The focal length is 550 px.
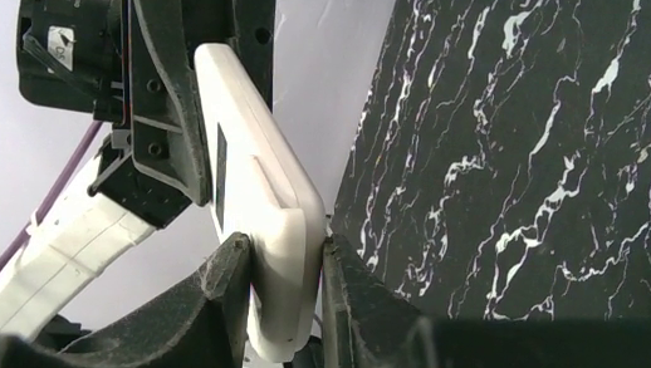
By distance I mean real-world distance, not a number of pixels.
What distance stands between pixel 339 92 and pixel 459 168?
0.916 ft

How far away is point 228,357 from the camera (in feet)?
0.354

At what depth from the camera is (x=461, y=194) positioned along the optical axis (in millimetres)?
547

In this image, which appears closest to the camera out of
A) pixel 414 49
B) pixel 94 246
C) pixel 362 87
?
pixel 94 246

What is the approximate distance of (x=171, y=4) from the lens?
0.233m

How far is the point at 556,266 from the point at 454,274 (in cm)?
13.2

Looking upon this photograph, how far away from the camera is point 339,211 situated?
81.7 cm

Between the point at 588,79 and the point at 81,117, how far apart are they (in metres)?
0.585

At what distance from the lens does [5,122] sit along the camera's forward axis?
67.0cm

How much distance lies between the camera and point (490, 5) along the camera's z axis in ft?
1.760

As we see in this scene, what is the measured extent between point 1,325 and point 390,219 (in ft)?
1.399

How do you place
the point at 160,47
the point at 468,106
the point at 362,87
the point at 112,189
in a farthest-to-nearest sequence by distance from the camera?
1. the point at 362,87
2. the point at 468,106
3. the point at 112,189
4. the point at 160,47

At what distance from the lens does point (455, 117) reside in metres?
0.571

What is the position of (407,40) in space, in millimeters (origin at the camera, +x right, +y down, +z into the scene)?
(103, -180, 685)

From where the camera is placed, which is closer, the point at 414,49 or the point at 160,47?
the point at 160,47

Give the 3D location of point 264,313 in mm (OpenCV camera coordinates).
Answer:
(-16, 33, 139)

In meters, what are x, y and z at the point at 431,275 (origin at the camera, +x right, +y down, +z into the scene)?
(0.111, 0.096, 0.576)

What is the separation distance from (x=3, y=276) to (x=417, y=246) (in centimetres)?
40.3

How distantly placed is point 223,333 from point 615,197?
35.9cm

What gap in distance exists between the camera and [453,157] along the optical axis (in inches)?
22.27

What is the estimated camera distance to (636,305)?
1.175 feet

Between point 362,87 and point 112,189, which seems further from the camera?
point 362,87
